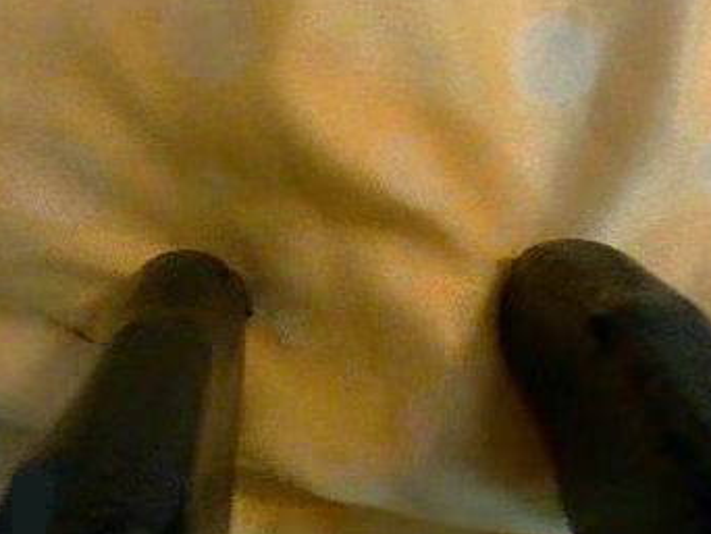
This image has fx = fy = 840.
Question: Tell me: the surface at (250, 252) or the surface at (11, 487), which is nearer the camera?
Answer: The surface at (11, 487)

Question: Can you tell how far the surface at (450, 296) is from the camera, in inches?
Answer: 3.8in

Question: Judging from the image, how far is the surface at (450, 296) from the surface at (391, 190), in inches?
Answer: 0.5in

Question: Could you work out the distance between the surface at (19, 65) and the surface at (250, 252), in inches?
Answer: 1.3in

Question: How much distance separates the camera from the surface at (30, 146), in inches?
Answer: 3.7in

